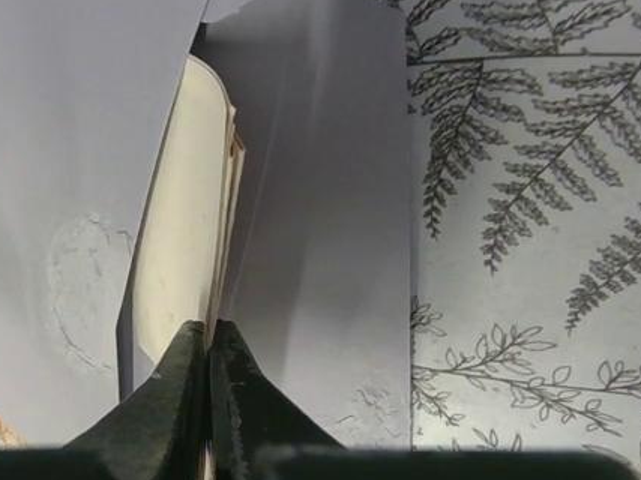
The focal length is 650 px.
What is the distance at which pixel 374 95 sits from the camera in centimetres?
12.4

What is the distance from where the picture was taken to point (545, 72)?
0.112m

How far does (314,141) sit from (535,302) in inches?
2.08

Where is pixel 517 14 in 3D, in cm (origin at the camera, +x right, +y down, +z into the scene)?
(3.0, -3.6, 10.9)

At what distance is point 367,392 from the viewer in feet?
0.524

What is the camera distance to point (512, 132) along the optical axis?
11.9 cm

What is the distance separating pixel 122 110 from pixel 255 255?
0.153 feet

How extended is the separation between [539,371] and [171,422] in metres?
0.084

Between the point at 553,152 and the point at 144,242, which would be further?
the point at 144,242

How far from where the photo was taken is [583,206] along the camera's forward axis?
120 mm

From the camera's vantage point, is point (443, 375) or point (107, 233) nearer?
point (443, 375)

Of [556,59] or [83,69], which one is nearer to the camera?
[556,59]

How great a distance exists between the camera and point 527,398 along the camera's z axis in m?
0.144

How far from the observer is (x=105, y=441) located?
76mm

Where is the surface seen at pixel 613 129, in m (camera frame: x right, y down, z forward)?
(0.046, -0.017, 0.112)

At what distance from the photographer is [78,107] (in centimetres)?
15.4

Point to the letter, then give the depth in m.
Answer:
(179, 233), 0.148 m

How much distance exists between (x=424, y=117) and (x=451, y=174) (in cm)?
1.2
